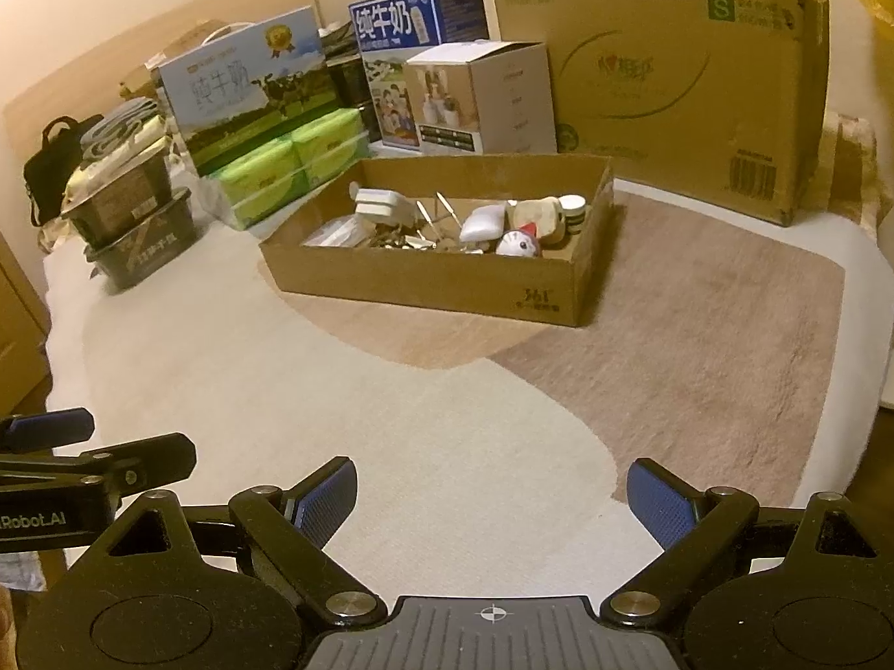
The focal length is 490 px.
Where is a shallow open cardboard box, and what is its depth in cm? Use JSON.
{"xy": [429, 283], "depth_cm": 42.5}
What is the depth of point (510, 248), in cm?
43.1
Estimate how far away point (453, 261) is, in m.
0.397
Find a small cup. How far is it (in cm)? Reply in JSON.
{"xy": [572, 208], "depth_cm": 48.7}
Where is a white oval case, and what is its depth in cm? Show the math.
Pixel: (484, 223)
Edge pixels: (463, 224), (504, 221)
Apparent size = √((504 - 463)² + (224 - 221)²) = 41 px
Actual size ≈ 3.8 cm
Depth = focal length · actual size / apparent size = 490 · 3.8 / 41 = 45.4 cm
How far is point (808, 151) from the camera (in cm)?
46.6
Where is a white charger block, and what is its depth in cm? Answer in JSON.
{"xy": [378, 203], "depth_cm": 51.9}
